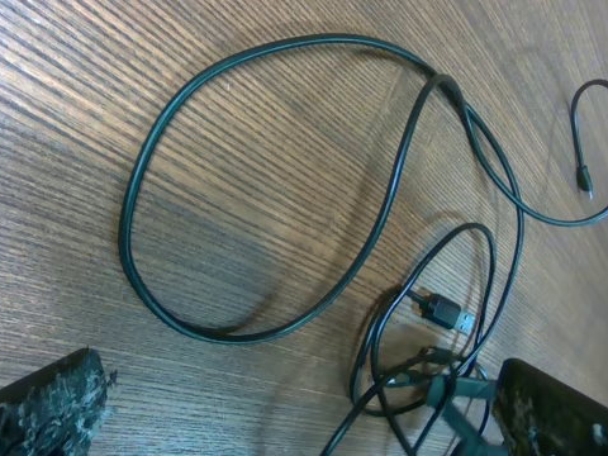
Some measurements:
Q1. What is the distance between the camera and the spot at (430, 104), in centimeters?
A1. 20cm.

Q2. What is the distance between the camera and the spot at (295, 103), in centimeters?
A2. 15cm.

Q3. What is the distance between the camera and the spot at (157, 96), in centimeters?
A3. 12cm.

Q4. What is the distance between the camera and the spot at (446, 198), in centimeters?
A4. 22cm.

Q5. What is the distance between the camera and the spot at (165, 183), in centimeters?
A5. 13cm.

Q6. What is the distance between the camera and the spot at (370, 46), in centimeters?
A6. 17cm.

